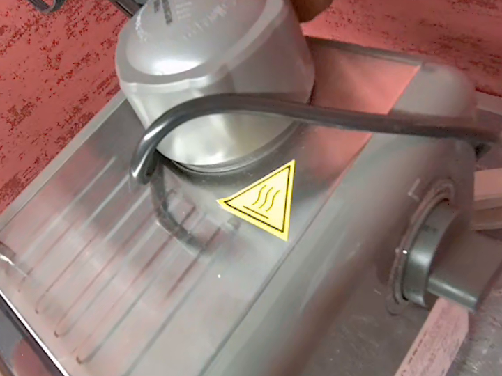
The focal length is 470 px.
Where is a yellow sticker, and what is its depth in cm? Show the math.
Position in the image: (259, 204)
Opposite edges: (233, 195), (290, 200)
Size in pixels = √((290 - 233)² + (200 - 195)²) = 57 px
Physical size ≈ 2.2 cm
Depth = focal length · physical size / size in pixels = 470 · 2.2 / 57 = 18.1 cm
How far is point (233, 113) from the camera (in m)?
0.16
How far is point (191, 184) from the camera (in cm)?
19.2
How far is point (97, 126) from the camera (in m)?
0.24
